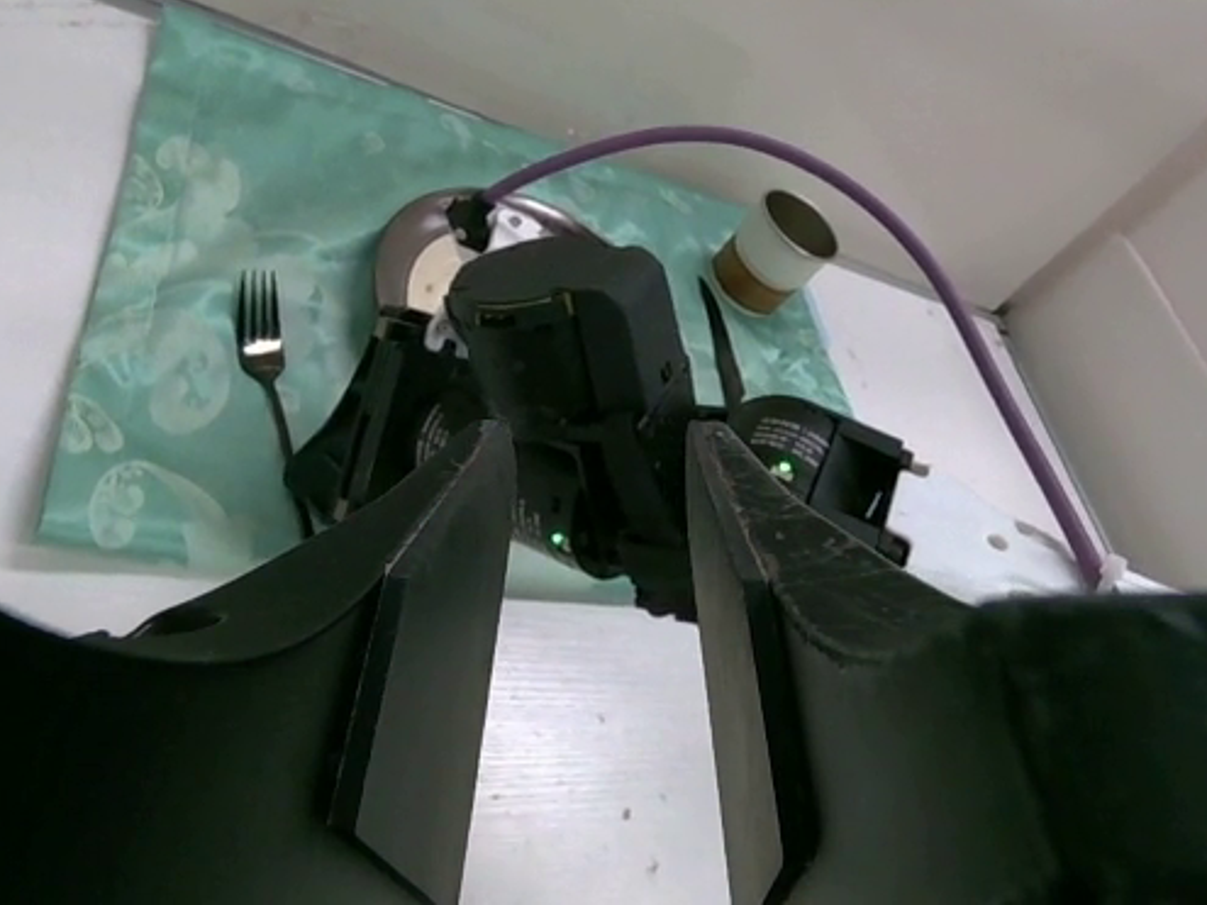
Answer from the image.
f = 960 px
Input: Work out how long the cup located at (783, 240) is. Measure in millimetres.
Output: 103 mm
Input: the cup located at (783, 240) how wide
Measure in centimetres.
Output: 7.0 cm
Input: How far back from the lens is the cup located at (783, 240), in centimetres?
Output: 73.6 cm
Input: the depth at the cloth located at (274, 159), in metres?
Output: 0.598 m
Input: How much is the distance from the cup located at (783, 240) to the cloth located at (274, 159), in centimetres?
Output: 37.1 cm
